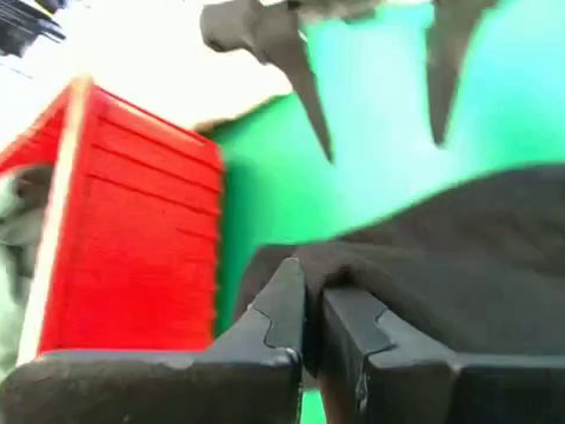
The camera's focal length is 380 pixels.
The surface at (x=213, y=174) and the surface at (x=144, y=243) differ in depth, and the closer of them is the surface at (x=144, y=243).
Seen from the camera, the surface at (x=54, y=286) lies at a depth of 307 mm.
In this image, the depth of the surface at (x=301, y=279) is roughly 92 mm.
